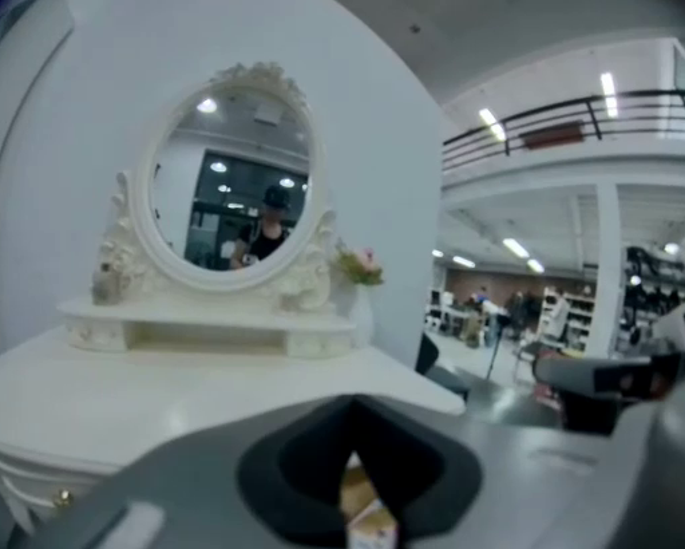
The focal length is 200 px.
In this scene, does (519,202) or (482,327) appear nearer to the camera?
(519,202)

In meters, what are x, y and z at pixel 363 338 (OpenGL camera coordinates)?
(0.066, -0.202, -0.614)

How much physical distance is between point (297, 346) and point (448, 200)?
3158mm

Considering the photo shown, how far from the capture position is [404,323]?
0.845 metres

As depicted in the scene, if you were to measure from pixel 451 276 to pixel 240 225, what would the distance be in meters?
6.159

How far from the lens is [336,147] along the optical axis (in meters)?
0.639

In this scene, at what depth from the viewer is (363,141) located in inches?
27.07

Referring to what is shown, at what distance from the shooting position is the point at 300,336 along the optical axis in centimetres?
46.9

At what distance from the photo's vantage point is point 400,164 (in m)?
0.781

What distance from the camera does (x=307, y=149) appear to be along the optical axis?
0.595 meters

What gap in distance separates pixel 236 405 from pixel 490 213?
421.7cm

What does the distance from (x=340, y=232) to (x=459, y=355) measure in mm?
3602

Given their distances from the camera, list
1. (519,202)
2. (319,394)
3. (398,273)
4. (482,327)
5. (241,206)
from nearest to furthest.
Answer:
1. (319,394)
2. (241,206)
3. (398,273)
4. (519,202)
5. (482,327)

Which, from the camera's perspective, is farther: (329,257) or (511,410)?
(511,410)

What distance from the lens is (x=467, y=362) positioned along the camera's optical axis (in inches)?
110.00

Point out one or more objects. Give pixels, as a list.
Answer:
- packet (372, 541)

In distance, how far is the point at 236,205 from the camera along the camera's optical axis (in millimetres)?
525

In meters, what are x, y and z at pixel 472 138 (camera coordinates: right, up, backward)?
(2.128, 2.328, -2.703)
